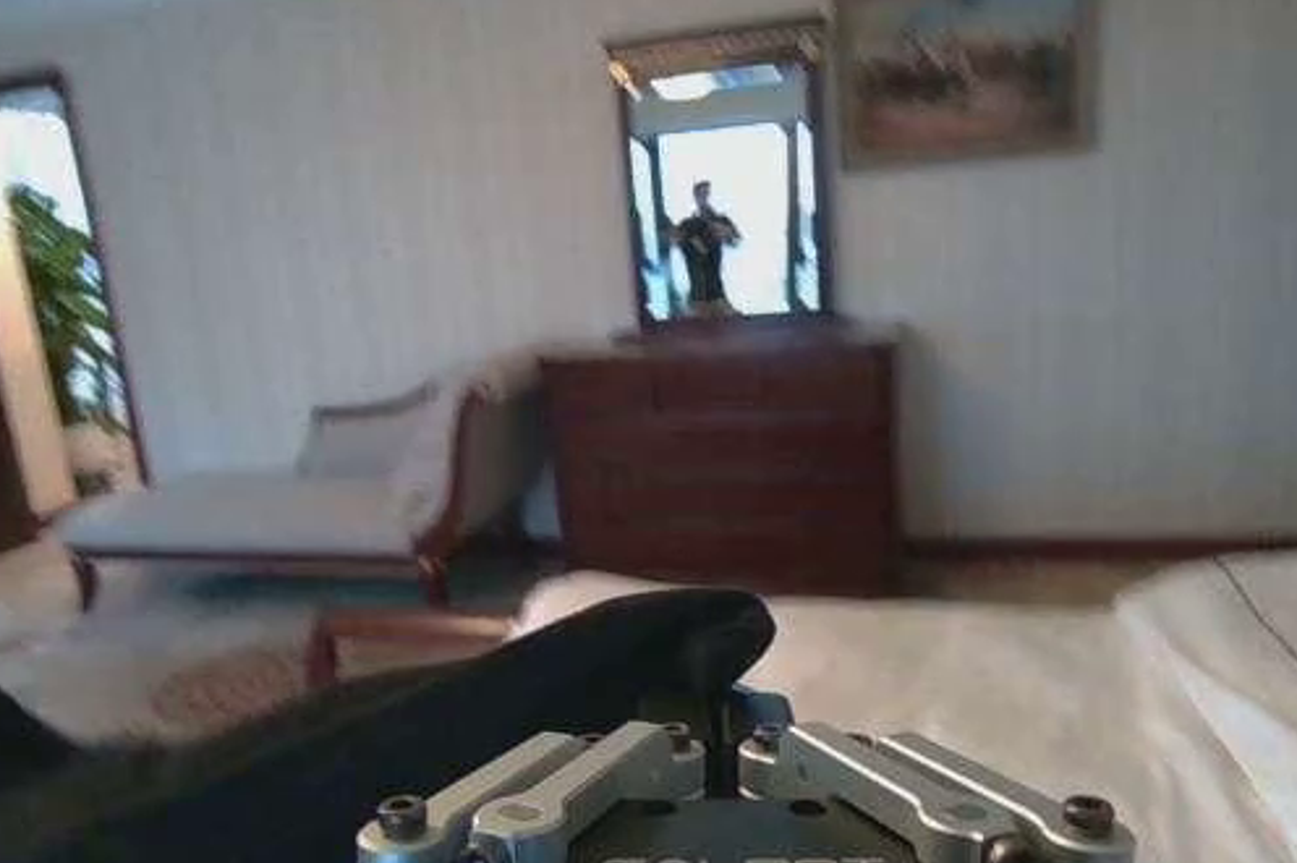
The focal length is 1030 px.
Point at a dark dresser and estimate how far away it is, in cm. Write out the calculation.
Position in the image: (725, 453)
Opposite edges: (555, 457), (895, 457)
Span in pixels = 895 - 555 = 340 px
Actual span: about 110.9 cm
Distance = focal length * actual span / span in pixels = 1030 * 110.9 / 340 = 336.0 cm
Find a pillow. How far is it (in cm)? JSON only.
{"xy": [359, 440], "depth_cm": 400.3}
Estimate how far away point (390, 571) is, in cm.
344.7
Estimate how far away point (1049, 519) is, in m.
3.527
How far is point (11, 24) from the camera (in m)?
4.088
